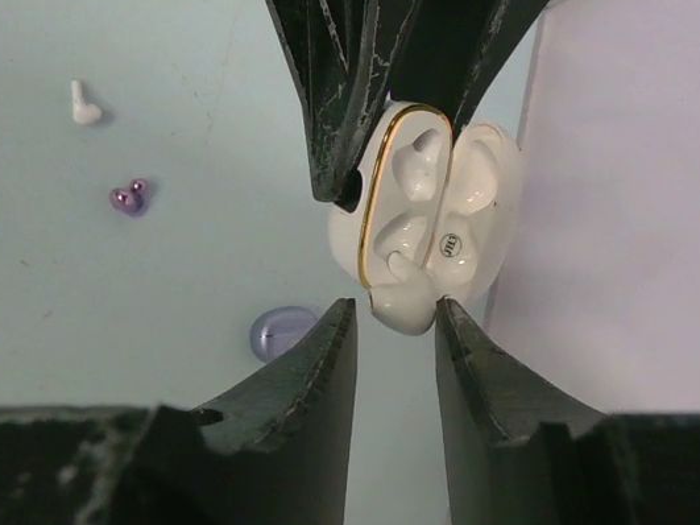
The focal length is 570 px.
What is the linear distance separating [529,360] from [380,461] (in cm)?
21.4

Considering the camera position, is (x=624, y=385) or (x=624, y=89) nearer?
(x=624, y=385)

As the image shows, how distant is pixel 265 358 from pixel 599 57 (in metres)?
0.575

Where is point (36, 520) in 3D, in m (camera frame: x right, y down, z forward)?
(-0.017, 0.014, 0.033)

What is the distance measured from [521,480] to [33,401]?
43.0 cm

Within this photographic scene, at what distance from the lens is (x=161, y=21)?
0.449 metres

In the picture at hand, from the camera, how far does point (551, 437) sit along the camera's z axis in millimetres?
41

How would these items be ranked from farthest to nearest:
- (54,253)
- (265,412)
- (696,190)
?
1. (696,190)
2. (54,253)
3. (265,412)

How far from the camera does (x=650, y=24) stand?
66.6 centimetres

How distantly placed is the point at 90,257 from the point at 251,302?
13.3 centimetres

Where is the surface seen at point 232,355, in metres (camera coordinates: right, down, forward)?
(-0.097, 0.077, 0.487)

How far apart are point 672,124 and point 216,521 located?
69.5 cm

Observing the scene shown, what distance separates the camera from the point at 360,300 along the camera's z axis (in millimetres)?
572

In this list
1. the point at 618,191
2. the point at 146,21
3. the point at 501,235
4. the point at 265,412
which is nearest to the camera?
the point at 265,412

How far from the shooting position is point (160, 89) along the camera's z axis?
44.9 cm

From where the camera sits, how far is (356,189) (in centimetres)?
15.3

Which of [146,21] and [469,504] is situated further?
[146,21]

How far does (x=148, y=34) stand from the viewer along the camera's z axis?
0.444 meters

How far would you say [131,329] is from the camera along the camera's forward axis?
0.438 m

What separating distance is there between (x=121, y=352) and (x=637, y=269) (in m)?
0.507

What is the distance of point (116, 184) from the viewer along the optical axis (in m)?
0.430

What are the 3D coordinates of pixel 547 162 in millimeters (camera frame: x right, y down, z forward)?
(261, -131, 725)

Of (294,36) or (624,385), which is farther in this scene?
(624,385)
